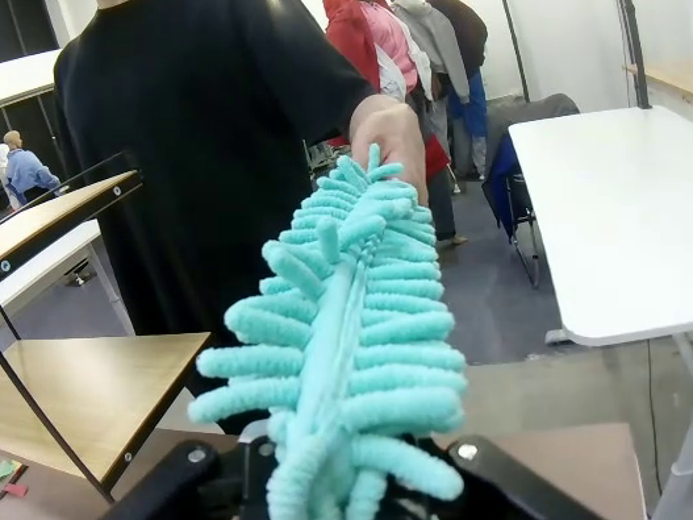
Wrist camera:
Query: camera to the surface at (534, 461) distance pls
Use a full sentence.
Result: The surface at (534, 461) appears at a camera distance of 39.9 centimetres.
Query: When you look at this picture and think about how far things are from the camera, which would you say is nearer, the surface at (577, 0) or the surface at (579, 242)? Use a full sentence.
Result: Between the surface at (577, 0) and the surface at (579, 242), the one closer to the camera is the surface at (579, 242).
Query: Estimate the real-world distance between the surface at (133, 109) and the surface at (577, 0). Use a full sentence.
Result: Between the surface at (133, 109) and the surface at (577, 0), the distance is 344.9 centimetres.
